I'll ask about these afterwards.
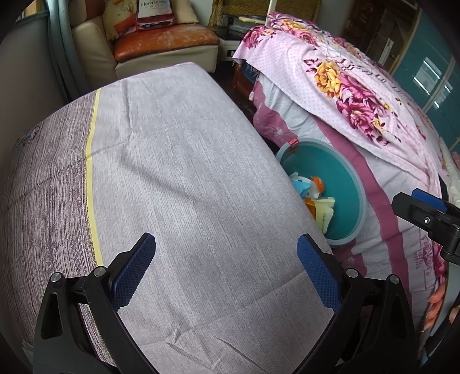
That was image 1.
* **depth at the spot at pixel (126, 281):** 6.8 cm
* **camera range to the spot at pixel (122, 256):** 7.8 cm
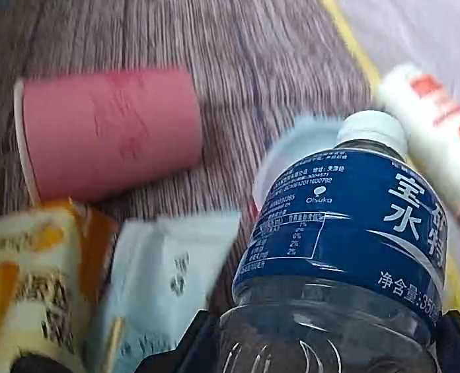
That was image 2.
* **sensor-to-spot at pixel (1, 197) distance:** 21.2 cm
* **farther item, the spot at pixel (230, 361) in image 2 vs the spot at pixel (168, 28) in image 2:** The spot at pixel (168, 28) in image 2
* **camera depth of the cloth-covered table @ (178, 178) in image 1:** 20.7 cm
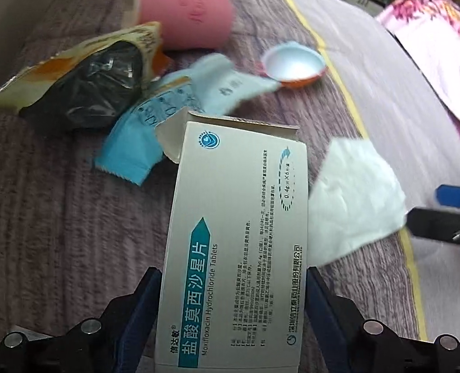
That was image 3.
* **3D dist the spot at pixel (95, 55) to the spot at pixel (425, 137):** 36.2 cm
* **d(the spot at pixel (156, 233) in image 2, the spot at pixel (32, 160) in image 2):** 6.3 cm
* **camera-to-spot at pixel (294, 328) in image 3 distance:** 10.0 cm
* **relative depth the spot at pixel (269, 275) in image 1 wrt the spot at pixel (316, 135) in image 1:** -30.4 cm
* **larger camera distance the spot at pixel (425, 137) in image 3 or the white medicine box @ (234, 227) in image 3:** The spot at pixel (425, 137) in image 3
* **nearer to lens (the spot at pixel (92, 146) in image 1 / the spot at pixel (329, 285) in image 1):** The spot at pixel (329, 285) in image 1
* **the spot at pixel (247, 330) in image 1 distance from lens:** 13.5 cm
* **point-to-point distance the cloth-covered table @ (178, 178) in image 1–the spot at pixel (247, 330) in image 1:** 18.9 cm
